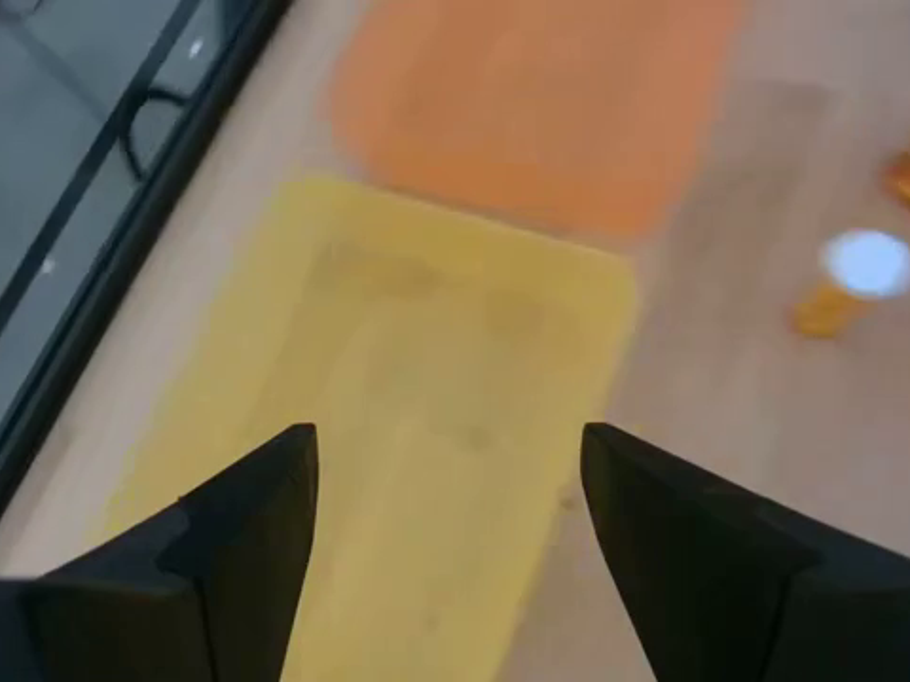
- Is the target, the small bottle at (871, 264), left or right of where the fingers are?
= right
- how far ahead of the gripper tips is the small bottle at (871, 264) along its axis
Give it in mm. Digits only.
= 134
